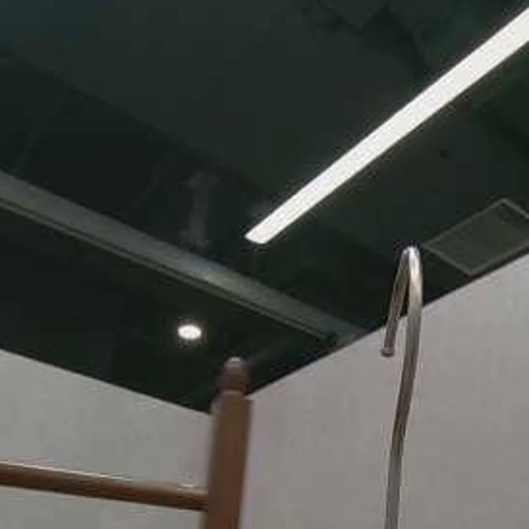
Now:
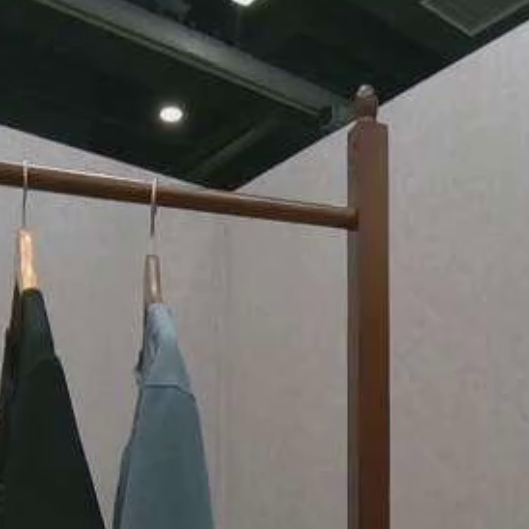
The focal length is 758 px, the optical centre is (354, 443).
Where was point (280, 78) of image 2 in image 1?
[290, 305]
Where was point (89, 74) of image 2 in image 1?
[119, 294]
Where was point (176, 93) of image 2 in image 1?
[195, 314]
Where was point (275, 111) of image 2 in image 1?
[285, 332]
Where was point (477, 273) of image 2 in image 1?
[432, 517]
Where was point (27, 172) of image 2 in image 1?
out of view
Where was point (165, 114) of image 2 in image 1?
[184, 332]
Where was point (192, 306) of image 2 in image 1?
[161, 524]
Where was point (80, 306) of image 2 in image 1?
[40, 522]
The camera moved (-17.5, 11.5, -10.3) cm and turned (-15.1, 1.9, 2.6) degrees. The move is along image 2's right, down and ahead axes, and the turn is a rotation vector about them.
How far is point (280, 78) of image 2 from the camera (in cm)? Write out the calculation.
Match in image 1: (290, 305)
Lens distortion: small
With the camera's turn undone = (290, 305) rotated by (15.1, -1.9, -2.6) degrees = (246, 86)
Shift in x = 246 − 280 = -34 px
Pixels from centre = 246 − 354 = -108 px
Depth = (focal length × move right − pixels from centre × move ahead) / shift = (758 × (-17.5) − (-108) × (-10.3)) / (-34) = (-13265 − 1112.4) / (-34) = -14377.4 / (-34) = 422.9 cm
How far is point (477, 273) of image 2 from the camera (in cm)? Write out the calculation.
Match in image 1: (432, 517)
Lens distortion: small
With the camera's turn undone = (432, 517) rotated by (15.1, -1.9, -2.6) degrees = (406, 313)
Shift in x = 406 − 477 = -71 px
Pixels from centre = 406 − 354 = 52 px
Depth = (focal length × move right − pixels from centre × move ahead) / shift = (758 × (-17.5) − 52 × (-10.3)) / (-71) = (-13265 − (-535.6)) / (-71) = -12729.4 / (-71) = 179.3 cm
